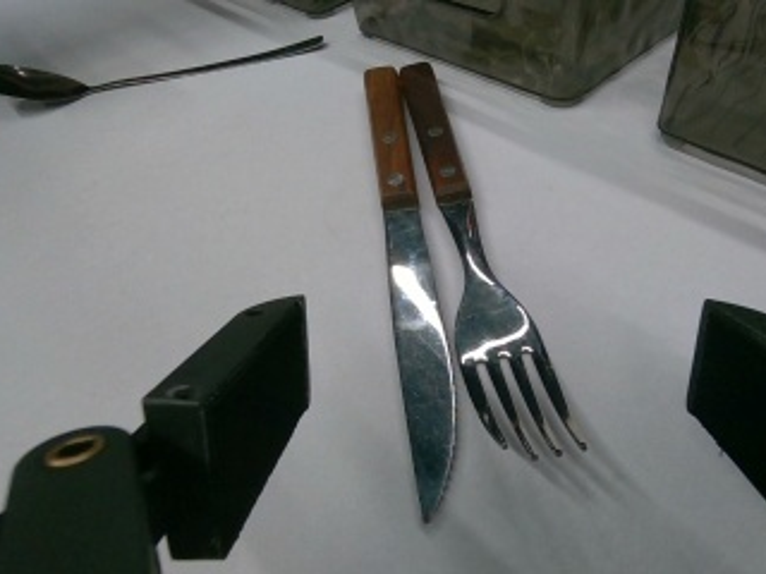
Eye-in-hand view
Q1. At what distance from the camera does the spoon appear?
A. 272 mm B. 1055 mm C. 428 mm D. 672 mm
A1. A. 272 mm

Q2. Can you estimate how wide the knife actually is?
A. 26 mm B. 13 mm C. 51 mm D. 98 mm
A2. B. 13 mm

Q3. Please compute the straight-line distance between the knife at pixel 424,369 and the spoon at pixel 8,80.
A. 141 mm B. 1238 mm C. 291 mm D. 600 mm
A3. C. 291 mm

